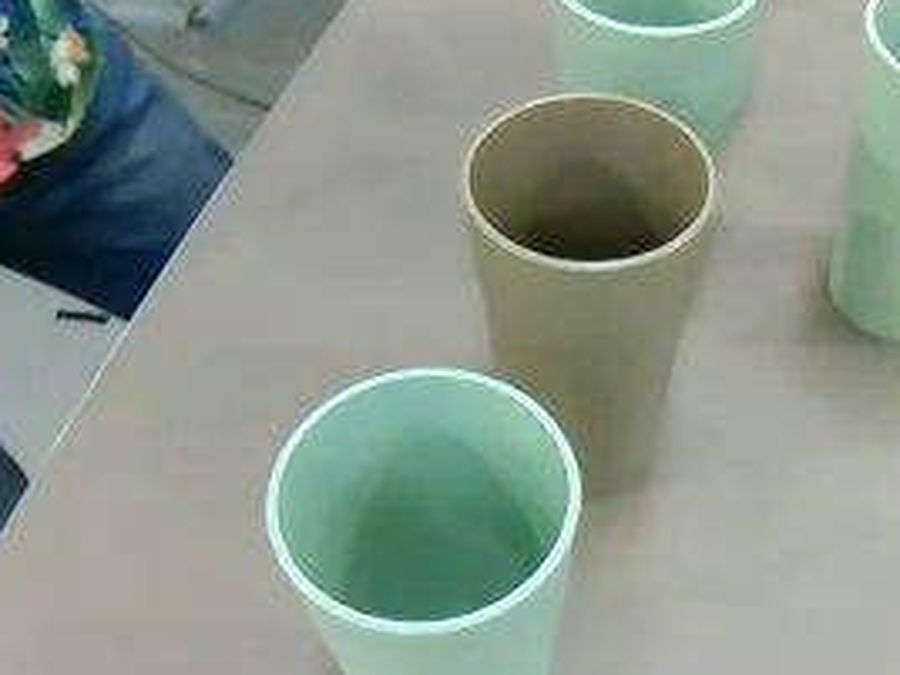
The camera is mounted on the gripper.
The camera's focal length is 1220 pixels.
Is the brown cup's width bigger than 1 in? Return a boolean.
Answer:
true
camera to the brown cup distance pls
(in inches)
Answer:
18 in
